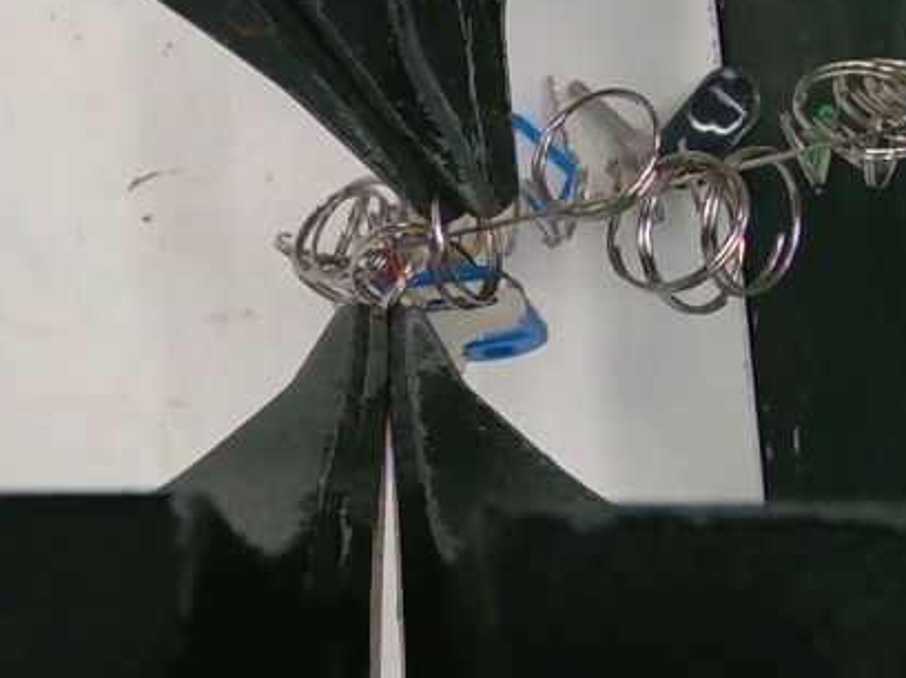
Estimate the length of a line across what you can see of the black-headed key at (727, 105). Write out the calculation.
Actual size ≈ 3.0 cm
Opposite edges: (686, 147), (752, 81)
Apparent size = sqrt((752 - 686)^2 + (147 - 81)^2) = 93 px
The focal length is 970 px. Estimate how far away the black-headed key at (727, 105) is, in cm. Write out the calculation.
Distance = focal length * actual size / apparent size = 970 * 3.0 / 93 = 31.3 cm
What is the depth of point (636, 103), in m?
0.325
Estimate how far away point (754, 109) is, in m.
0.312
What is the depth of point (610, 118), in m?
0.327
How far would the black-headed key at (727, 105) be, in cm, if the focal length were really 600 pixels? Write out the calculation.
Distance = focal length * actual size / apparent size = 600 * 3.0 / 93 = 19.4 cm
